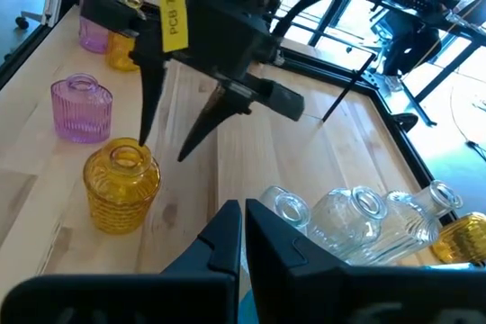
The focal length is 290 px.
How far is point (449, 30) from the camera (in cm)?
222.5
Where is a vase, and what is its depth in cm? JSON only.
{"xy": [121, 184], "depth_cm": 26.2}
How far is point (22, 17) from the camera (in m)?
1.953
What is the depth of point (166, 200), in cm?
36.6
